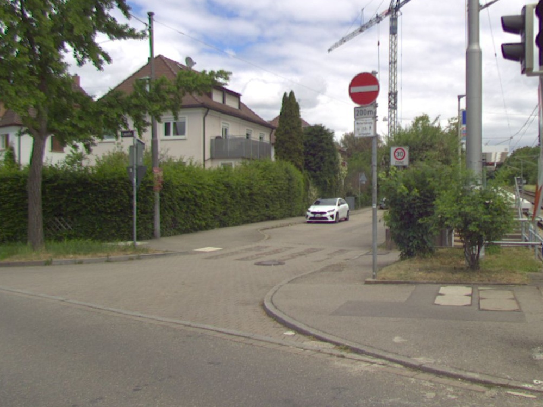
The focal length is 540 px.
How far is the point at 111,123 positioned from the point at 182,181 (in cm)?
608

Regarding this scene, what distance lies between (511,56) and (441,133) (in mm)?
12097

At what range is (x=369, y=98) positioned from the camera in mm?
9447

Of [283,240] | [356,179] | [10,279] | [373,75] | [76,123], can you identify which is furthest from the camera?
[356,179]

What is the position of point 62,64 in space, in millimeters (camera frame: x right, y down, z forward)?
(-5492, -3596, 14966)

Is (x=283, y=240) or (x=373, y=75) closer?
(x=373, y=75)

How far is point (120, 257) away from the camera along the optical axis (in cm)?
1535

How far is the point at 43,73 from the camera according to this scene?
1494 centimetres

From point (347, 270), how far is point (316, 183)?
28.8 m

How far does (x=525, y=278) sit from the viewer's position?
856 cm

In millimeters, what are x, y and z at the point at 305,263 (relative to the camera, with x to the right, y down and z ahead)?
(896, 1492, 13937)

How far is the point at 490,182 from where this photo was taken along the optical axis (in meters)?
9.52

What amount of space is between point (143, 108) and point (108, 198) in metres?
3.91

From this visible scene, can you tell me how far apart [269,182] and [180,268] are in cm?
1787

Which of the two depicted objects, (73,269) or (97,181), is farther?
(97,181)

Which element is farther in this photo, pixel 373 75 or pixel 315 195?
pixel 315 195

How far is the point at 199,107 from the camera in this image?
35285mm

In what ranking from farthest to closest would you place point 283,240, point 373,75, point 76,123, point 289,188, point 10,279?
point 289,188, point 283,240, point 76,123, point 10,279, point 373,75

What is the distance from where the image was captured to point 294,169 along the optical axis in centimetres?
3528

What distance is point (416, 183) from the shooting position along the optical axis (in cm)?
1129

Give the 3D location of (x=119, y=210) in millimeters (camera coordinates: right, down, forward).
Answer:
(-5290, 223, 19917)

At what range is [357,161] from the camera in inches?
2551

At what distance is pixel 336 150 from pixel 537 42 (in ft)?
124
